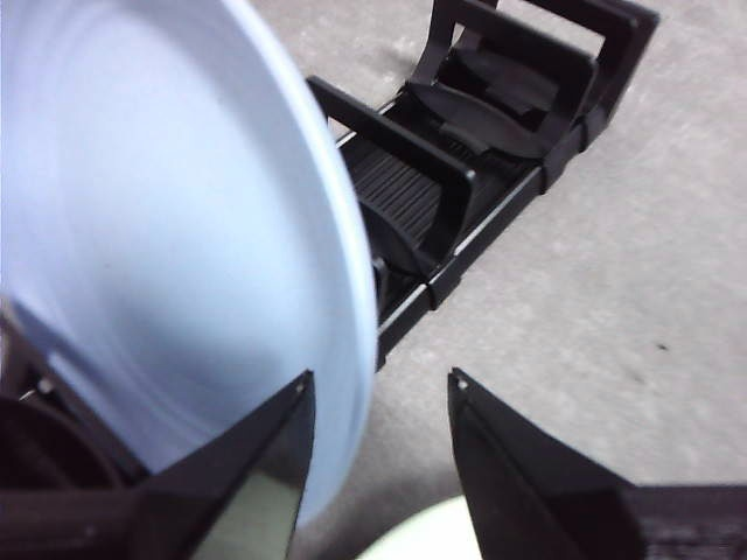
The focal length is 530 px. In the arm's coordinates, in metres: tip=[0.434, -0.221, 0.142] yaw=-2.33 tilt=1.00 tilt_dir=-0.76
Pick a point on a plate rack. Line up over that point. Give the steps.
Plate rack: pixel (467, 176)
Spot straight below the gripper: (382, 387)
Gap right in the picture ≈ 0.038 m
Gap up in the picture ≈ 0.120 m
Picture right, in the arm's axes = (cos(yaw), sin(yaw)) = (cos(-2.33), sin(-2.33)) = (-0.688, -0.725)
Picture up, in the arm's axes = (-sin(yaw), cos(yaw)) = (0.725, -0.688)
Move = gap right · picture right + gap up · picture up = 0.038 · (-0.688, -0.725) + 0.120 · (0.725, -0.688) = (0.061, -0.110) m
Target = tip + move = (0.434, -0.221) + (0.061, -0.110) = (0.495, -0.331) m
Length of the move = √(0.061² + (-0.110)²) = 0.126 m
Lined up before moving (within 0.02 m)? 0.126 ≥ 0.02, so no
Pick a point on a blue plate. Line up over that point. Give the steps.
Blue plate: pixel (152, 233)
Spot straight below the gripper: (382, 387)
Gap right in the picture ≈ -0.082 m
Gap up in the picture ≈ 0.070 m
Picture right, in the arm's axes = (cos(yaw), sin(yaw)) = (cos(-2.33), sin(-2.33)) = (-0.688, -0.725)
Picture up, in the arm's axes = (-sin(yaw), cos(yaw)) = (0.725, -0.688)
Move = gap right · picture right + gap up · picture up = -0.082 · (-0.688, -0.725) + 0.070 · (0.725, -0.688) = (0.107, 0.011) m
Target = tip + move = (0.434, -0.221) + (0.107, 0.011) = (0.541, -0.210) m
Length of the move = √(0.107² + 0.011²) = 0.108 m
Lined up before moving (within 0.02 m)? 0.108 ≥ 0.02, so no
